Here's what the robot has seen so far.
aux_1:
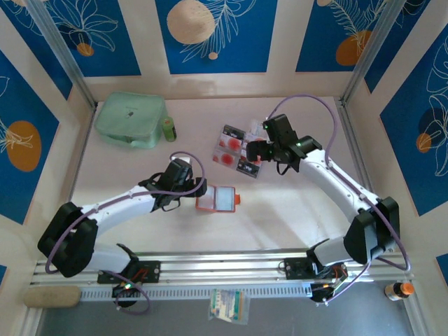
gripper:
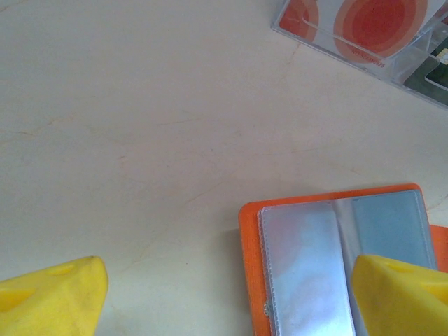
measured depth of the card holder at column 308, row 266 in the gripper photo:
15.3 cm.
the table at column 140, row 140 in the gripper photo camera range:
15.9 cm.
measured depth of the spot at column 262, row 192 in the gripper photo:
16.9 cm.
